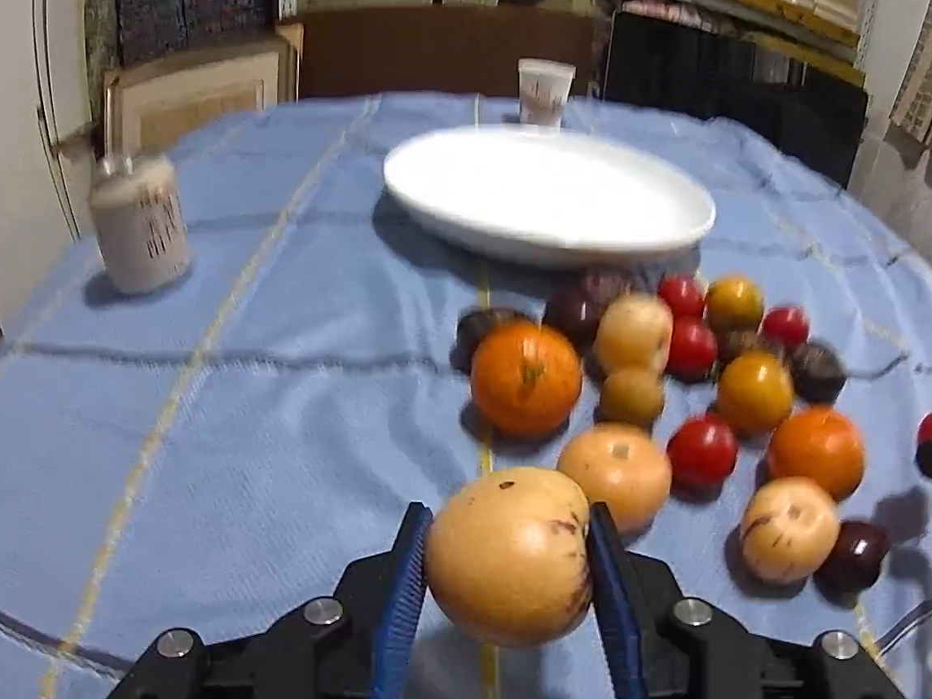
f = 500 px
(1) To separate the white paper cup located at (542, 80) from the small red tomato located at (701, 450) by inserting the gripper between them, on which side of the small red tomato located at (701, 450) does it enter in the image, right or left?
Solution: left
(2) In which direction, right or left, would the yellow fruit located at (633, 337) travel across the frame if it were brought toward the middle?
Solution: left
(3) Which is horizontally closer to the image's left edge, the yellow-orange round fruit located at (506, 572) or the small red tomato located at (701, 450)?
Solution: the yellow-orange round fruit
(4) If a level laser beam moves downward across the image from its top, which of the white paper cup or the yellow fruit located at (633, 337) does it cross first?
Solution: the white paper cup
